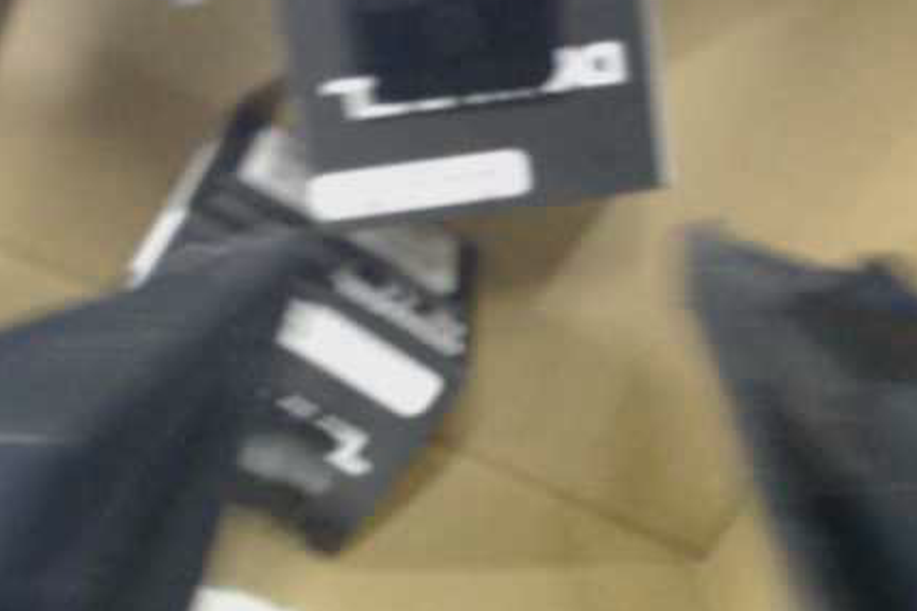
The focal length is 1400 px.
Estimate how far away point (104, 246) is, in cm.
29.5
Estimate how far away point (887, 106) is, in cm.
28.0
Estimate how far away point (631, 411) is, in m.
0.31
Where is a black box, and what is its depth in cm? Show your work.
Pixel: (466, 7)
Edge pixels: (289, 60), (650, 15)
Span in pixels = √((650 − 289)² + (60 − 15)²) = 364 px
Actual span ≈ 5.7 cm
Depth = focal length × actual span ÷ span in pixels = 1400 × 5.7 ÷ 364 = 21.9 cm
